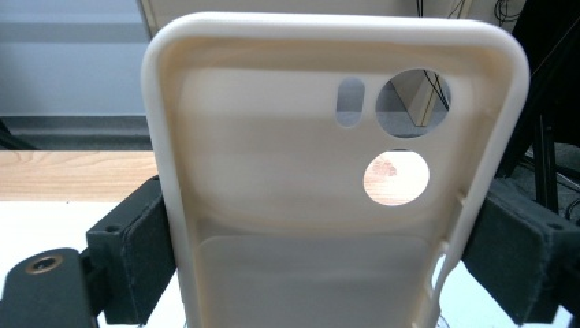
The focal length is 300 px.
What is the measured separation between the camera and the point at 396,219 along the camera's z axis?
0.080m

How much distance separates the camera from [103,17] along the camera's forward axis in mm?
1119

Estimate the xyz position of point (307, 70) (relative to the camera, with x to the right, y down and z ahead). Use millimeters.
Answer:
(4, -19, 62)

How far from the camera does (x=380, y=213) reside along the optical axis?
0.080 m

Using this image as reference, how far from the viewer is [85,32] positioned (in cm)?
115.6

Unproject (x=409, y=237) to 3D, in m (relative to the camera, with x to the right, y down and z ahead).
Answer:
(0.034, 0.021, 0.083)

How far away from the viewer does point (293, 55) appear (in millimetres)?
60

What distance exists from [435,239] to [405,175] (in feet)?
0.747

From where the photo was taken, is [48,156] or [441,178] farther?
[48,156]

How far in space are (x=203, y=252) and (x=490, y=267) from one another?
0.247ft

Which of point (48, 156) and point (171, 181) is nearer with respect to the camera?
point (171, 181)

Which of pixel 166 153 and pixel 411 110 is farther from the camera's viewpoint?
pixel 411 110

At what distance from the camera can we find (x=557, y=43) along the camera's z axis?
2.745 ft

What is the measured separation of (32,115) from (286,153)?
1830 millimetres

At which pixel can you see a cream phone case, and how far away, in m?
[335,170], 0.073 m

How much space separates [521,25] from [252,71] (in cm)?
115.3

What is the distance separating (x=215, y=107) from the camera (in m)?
0.065

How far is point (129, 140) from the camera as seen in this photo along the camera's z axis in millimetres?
1408
